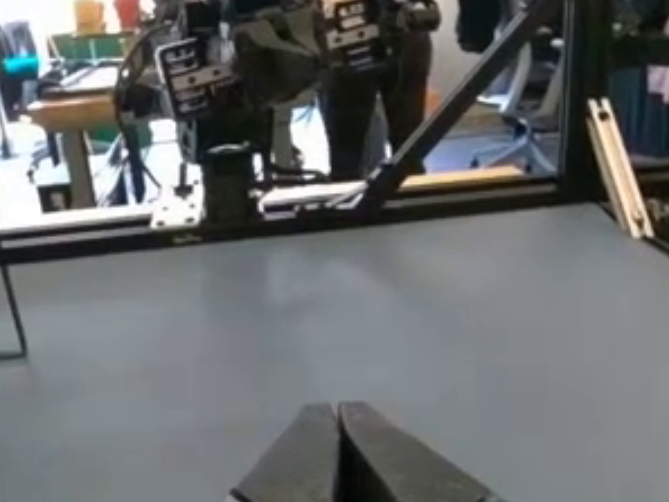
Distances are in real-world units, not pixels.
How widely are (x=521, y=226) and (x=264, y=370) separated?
1.190 ft

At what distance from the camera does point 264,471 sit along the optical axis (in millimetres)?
78

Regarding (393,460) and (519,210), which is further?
(519,210)

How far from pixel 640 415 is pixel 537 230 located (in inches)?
13.05

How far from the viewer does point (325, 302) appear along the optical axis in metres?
0.60

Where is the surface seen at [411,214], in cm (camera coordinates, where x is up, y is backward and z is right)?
(3.6, -78.3, 7.8)

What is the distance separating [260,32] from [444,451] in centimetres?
34.7

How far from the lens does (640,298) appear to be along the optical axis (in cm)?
57.3

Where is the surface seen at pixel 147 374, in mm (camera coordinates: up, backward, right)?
(-87, -497, -131)

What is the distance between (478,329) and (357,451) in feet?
1.52

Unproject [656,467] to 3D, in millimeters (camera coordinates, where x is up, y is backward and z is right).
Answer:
(-110, -377, 163)

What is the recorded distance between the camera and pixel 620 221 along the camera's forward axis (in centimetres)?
73.4

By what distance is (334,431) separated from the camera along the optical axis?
9.3 centimetres

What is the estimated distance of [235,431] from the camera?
0.42 meters

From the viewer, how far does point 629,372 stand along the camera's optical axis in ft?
1.54

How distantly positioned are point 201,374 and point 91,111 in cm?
174.2

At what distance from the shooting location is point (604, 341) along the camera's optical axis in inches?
20.14

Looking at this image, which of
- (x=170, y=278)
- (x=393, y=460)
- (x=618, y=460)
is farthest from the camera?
(x=170, y=278)

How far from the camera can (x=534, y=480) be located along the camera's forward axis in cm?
37.0

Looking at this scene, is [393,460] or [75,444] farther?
[75,444]

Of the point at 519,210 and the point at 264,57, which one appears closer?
the point at 264,57

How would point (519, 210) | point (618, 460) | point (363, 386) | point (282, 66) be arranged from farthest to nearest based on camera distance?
point (519, 210) → point (282, 66) → point (363, 386) → point (618, 460)

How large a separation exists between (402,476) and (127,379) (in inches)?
17.49
